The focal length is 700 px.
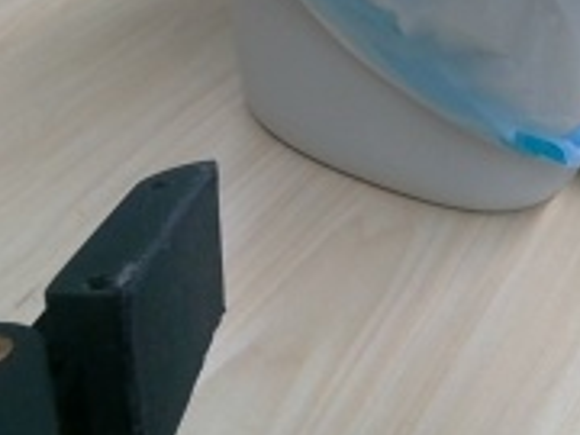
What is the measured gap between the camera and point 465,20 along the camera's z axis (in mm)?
217

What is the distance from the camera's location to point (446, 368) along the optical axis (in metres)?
0.268

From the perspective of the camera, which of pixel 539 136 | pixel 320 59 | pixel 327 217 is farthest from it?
pixel 327 217

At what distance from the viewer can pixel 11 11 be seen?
0.426 m

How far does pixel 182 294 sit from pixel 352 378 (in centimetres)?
18.9

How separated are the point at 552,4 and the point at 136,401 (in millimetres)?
182

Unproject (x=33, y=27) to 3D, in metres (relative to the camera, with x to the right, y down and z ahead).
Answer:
(-0.148, -0.112, 0.416)

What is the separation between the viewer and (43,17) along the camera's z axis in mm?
423

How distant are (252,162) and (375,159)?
0.206ft

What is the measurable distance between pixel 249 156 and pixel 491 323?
14.0 centimetres

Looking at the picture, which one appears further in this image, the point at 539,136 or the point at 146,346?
the point at 539,136

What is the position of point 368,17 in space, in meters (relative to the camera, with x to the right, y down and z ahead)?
(0.027, -0.069, 0.235)

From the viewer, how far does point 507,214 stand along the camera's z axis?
31.6 centimetres

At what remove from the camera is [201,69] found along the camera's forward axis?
38.8 cm

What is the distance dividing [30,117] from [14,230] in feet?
0.244

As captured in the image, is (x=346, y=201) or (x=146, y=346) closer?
(x=146, y=346)

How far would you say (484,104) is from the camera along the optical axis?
0.247 meters

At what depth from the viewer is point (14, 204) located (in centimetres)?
32.7

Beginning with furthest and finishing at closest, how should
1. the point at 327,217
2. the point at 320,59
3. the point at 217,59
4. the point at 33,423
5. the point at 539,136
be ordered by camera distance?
the point at 217,59, the point at 327,217, the point at 320,59, the point at 539,136, the point at 33,423

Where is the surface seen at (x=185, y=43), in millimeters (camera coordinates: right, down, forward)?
(-59, -101, 403)

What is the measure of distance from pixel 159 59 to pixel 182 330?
32.8 centimetres

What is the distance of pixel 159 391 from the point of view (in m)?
0.080

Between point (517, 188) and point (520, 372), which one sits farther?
point (517, 188)
